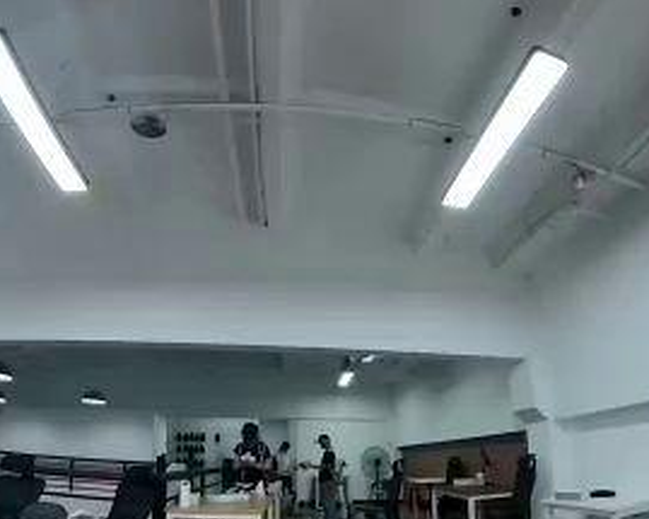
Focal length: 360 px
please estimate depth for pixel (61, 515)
1.65 m
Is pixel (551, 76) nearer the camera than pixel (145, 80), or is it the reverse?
Pixel (551, 76)
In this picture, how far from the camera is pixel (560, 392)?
2.70 m
